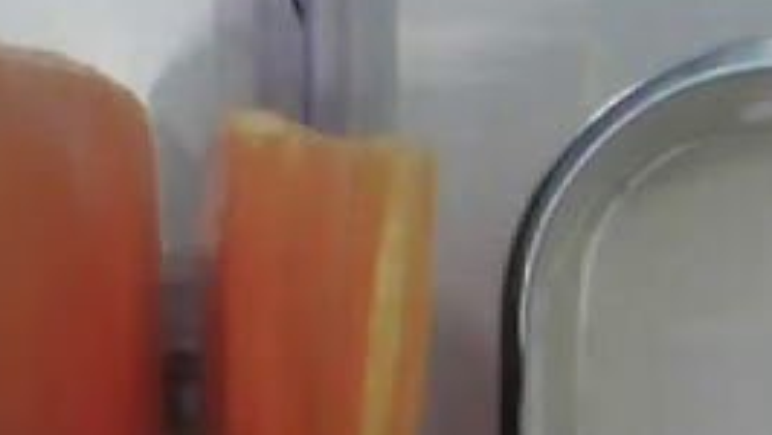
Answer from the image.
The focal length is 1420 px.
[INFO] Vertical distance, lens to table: 18cm
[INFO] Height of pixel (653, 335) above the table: 0cm
